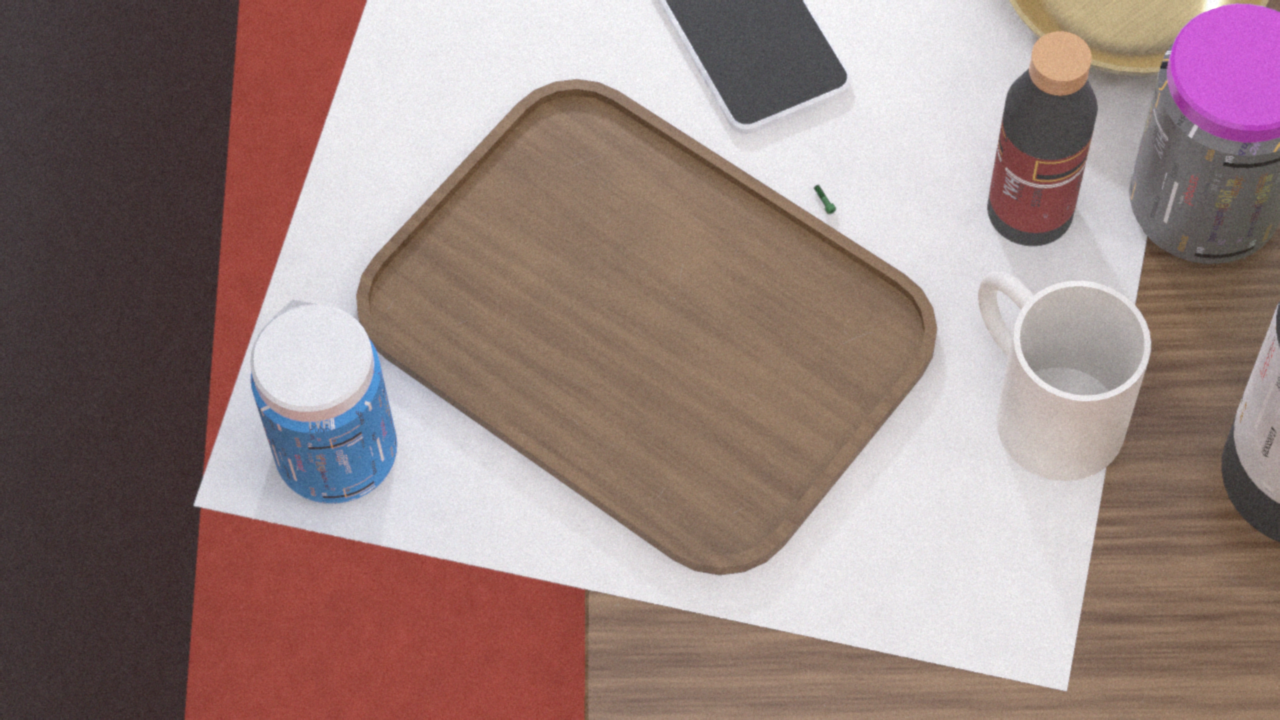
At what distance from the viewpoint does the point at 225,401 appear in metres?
2.350

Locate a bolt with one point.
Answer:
(825, 200)

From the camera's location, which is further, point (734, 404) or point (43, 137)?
point (43, 137)

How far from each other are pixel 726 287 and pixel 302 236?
237mm

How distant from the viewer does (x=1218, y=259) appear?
1.481 meters

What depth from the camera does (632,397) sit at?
4.783 ft

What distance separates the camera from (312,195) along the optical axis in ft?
5.001

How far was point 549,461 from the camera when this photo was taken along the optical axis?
1.433m

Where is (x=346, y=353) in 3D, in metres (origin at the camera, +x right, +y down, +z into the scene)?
(-0.145, -0.003, 1.353)

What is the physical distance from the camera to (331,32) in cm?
252.6

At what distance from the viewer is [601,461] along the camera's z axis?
1441 millimetres

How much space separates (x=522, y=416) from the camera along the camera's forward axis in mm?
1454

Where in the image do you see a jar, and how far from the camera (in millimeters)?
(323, 404), 1340 millimeters

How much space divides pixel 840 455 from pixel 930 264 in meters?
0.132

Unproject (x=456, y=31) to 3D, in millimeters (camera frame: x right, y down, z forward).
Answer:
(-106, -189, 1574)

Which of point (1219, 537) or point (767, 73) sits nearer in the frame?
point (1219, 537)

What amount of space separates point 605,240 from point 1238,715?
1.386ft

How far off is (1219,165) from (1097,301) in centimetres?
9.5

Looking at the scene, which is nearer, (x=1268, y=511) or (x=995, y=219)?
(x=1268, y=511)
